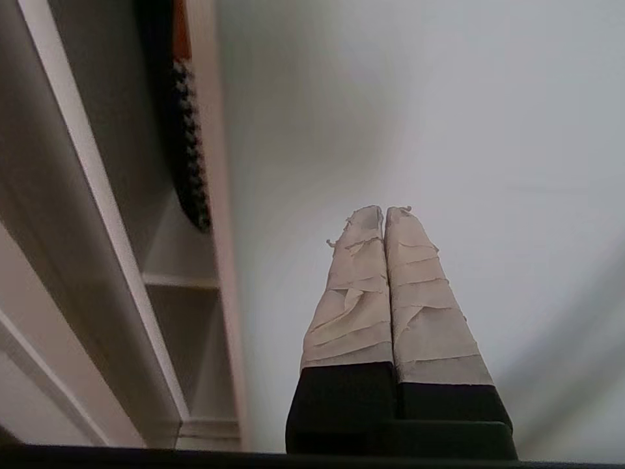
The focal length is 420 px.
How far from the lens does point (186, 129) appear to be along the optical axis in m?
0.52

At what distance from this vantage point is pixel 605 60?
25.6cm

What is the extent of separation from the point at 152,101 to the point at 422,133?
31.8 cm

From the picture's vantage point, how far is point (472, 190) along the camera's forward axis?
0.33 metres

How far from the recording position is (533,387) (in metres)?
0.54

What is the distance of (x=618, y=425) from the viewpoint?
0.62m

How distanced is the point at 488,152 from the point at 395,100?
8.2 centimetres

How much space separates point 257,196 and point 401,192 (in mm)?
115

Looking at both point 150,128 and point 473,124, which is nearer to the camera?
point 473,124

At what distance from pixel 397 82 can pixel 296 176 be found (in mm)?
103

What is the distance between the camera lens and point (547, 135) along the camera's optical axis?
29.2cm

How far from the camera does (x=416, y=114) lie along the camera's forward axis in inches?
11.37

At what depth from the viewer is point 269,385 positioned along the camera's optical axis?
1.846ft

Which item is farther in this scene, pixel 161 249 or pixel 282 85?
pixel 161 249

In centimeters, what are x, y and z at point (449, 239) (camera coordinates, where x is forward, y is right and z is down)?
(36.5, 12.0, 0.4)

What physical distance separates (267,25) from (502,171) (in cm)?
19.7

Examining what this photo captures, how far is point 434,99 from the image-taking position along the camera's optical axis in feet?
0.92

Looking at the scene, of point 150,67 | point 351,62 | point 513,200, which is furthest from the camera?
point 150,67

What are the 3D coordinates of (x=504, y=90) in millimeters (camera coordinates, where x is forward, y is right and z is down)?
(273, 127, -95)

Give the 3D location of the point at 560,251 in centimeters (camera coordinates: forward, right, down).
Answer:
(36.8, 22.3, 1.5)

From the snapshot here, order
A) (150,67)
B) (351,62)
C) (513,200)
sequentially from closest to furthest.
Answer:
(351,62) < (513,200) < (150,67)

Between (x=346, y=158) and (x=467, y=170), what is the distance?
93mm

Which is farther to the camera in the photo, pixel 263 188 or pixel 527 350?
pixel 527 350
